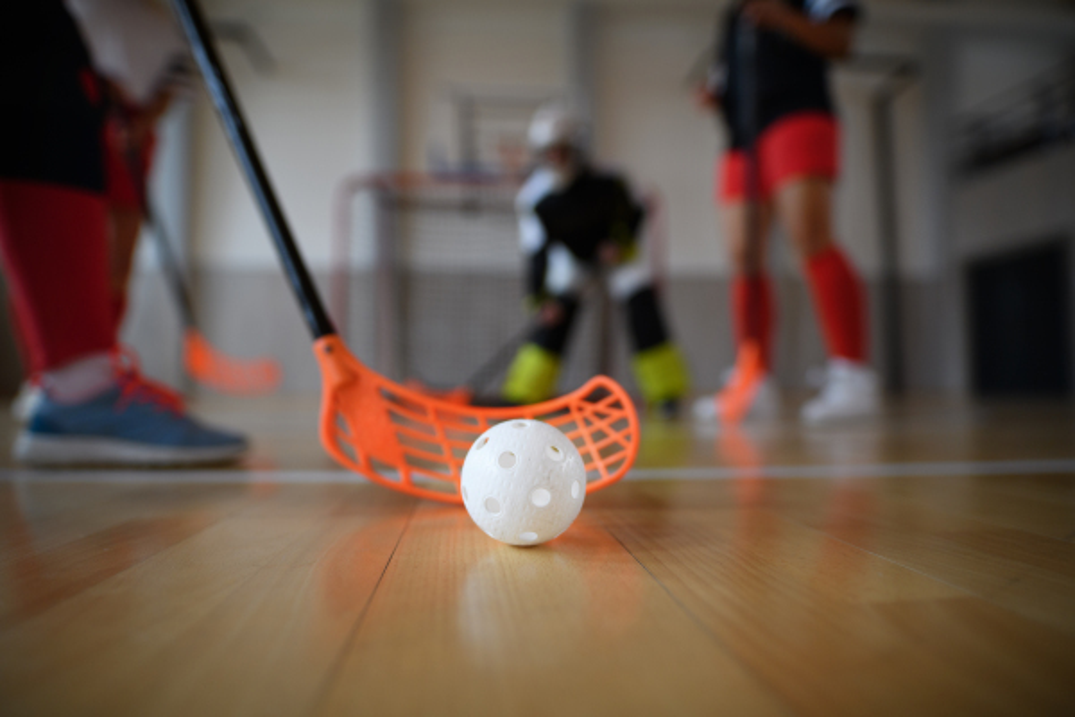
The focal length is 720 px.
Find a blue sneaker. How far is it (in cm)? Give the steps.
Location: (122, 431)
Endpoints: (22, 431), (244, 438)
Span in the image = √((244 - 22)² + (438 - 431)²) = 222 px
Physical span ≈ 25.5 cm
Depth = focal length × physical span / span in the image = 720 × 25.5 / 222 = 82.7 cm
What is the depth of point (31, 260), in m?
0.786
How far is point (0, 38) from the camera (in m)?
0.758
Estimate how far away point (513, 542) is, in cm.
52.5
